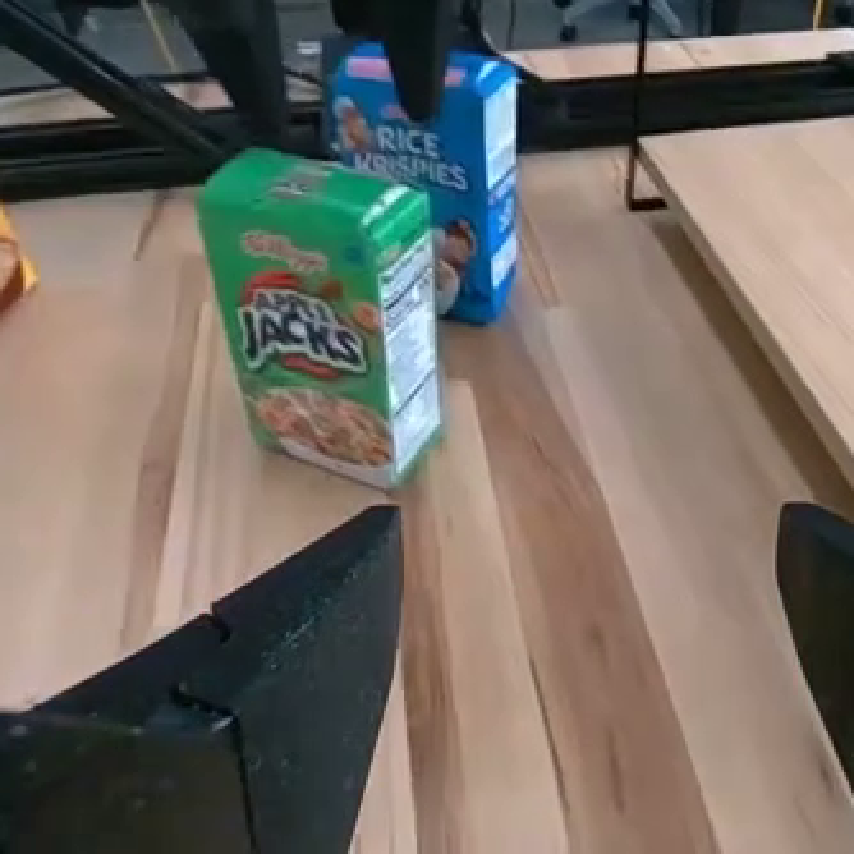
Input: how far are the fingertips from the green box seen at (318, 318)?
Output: ~211 millimetres
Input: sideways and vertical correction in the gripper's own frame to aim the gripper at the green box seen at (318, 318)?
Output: left 84 millimetres; down 23 millimetres
